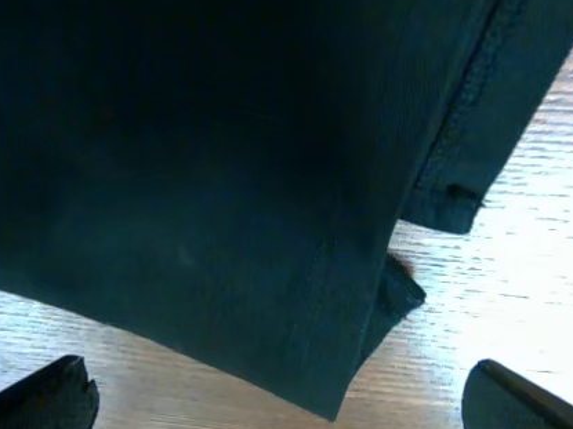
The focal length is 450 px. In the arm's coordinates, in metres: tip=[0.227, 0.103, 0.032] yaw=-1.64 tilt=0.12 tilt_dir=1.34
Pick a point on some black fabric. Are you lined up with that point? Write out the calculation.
Black fabric: at (137, 142)
Spot straight below the gripper: (295, 280)
Gap right in the picture ≈ -0.044 m
Gap up in the picture ≈ 0.040 m
Picture right, in the arm's axes = (cos(yaw), sin(yaw)) = (cos(-1.64), sin(-1.64)) = (-0.069, -0.998)
Picture up, in the arm's axes = (-sin(yaw), cos(yaw)) = (0.998, -0.069)
Move = gap right × picture right + gap up × picture up = -0.044 × (-0.069, -0.998) + 0.040 × (0.998, -0.069) = (0.043, 0.041) m
New position = tip + move = (0.227, 0.103) + (0.043, 0.041) = (0.270, 0.144) m
Distance to move = √(0.043² + 0.041²) = 0.059 m
Lined up (within 0.02 m)? 0.059 ≥ 0.02, so no
